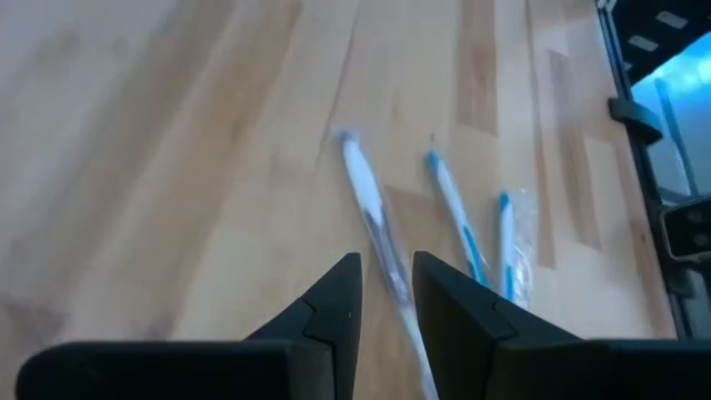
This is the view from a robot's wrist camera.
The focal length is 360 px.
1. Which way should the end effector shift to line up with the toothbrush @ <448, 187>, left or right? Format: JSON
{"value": "right"}
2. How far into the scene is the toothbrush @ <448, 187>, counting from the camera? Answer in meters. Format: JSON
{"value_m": 0.241}
